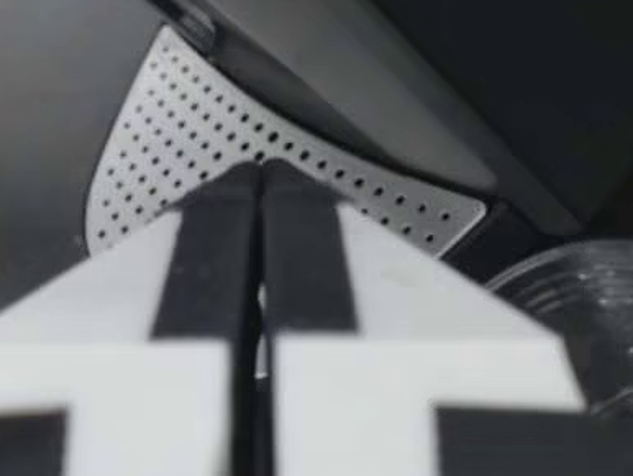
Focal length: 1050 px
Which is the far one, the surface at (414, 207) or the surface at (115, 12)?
The surface at (115, 12).
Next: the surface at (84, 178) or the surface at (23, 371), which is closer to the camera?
The surface at (23, 371).
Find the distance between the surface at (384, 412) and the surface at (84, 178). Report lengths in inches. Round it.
17 inches.
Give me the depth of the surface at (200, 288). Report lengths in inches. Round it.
3 inches.
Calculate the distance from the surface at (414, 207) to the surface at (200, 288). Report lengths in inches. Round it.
10 inches.
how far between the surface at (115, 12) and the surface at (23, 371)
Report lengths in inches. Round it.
18 inches.
